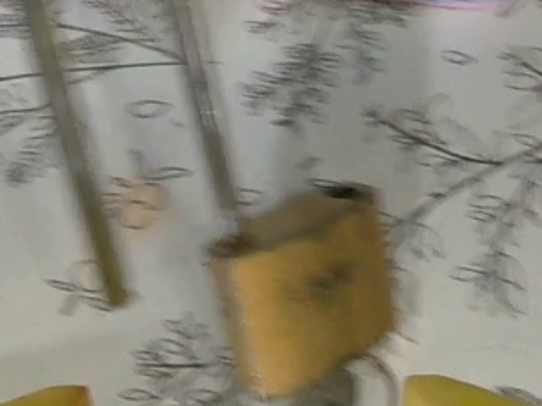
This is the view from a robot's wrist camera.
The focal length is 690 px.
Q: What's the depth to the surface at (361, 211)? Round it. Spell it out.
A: eleven centimetres
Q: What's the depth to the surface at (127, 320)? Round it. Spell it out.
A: twelve centimetres
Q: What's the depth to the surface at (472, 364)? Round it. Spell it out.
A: thirteen centimetres
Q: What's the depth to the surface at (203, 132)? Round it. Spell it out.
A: twelve centimetres
